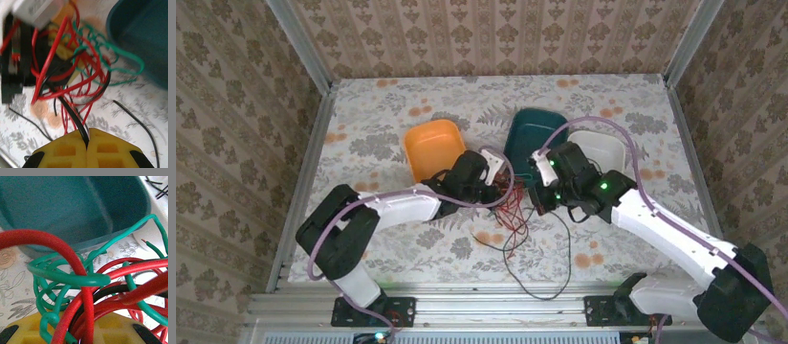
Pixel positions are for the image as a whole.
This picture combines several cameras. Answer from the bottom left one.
> Distance of the teal tray seen at column 64, row 207 from the gripper fingertips? Tell me briefly.
Around 14.9 cm, I'd say.
